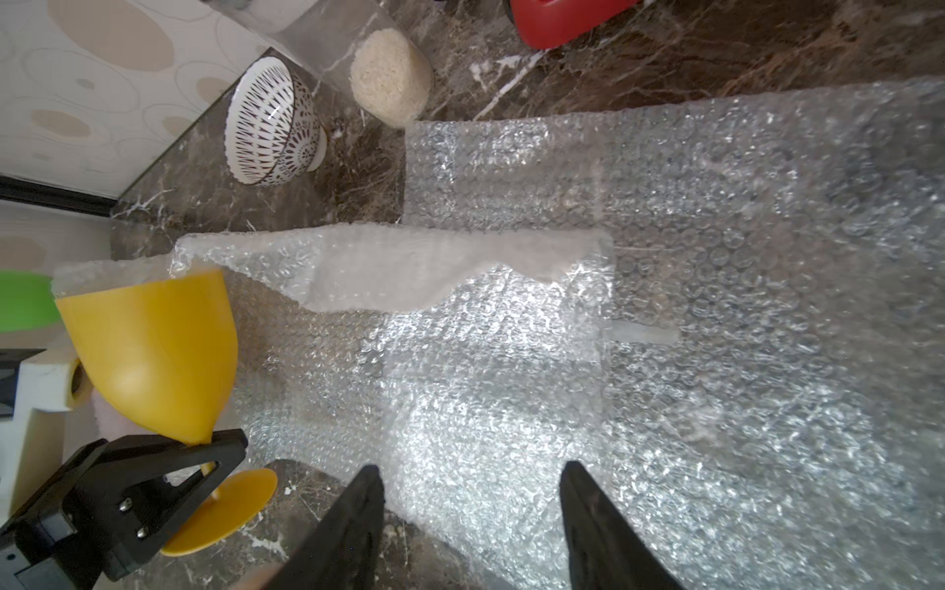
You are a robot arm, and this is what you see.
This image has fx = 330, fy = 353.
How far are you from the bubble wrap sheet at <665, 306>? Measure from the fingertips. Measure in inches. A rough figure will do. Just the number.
6

